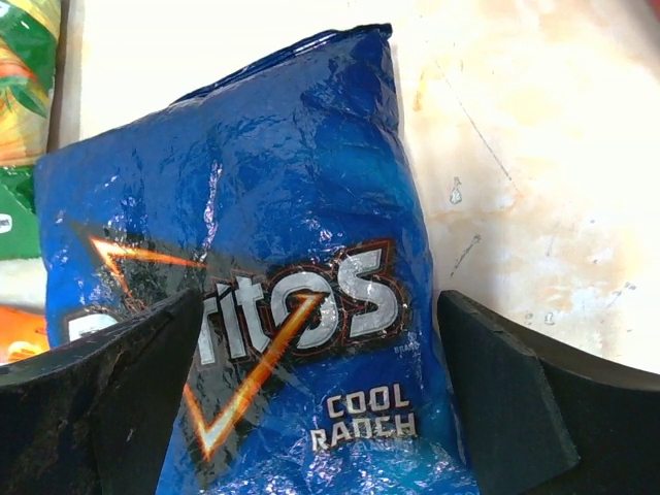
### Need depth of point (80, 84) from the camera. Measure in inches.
8.8 in

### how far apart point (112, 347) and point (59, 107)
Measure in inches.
7.9 in

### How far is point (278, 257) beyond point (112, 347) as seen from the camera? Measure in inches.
1.8 in

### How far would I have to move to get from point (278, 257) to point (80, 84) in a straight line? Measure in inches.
7.0 in

